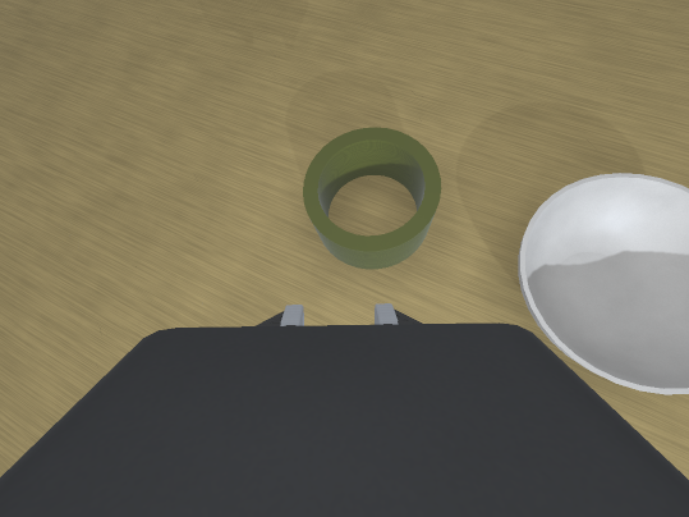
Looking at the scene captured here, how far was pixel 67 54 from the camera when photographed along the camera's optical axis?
0.37m

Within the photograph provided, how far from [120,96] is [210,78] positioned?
0.10m

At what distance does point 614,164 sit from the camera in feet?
0.84

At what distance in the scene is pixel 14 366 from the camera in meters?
0.26

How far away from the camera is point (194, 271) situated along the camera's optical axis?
27.0cm

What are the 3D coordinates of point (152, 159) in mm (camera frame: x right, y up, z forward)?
(-190, 99, 311)

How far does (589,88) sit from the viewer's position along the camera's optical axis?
27.8 cm

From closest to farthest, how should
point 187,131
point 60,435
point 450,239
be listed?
1. point 60,435
2. point 450,239
3. point 187,131

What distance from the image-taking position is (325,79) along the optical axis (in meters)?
0.31

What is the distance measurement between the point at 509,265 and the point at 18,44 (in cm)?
60.8

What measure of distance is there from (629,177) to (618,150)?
7.7cm

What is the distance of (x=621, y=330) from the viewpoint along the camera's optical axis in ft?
0.71

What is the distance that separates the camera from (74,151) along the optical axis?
325 mm

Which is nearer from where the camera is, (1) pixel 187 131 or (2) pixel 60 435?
(2) pixel 60 435

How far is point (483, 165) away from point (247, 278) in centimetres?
22.5

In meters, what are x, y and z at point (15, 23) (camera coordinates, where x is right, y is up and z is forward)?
(-0.413, 0.296, 0.396)

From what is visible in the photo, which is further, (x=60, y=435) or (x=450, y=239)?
(x=450, y=239)

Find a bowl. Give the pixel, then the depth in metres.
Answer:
[642,283], 0.223 metres
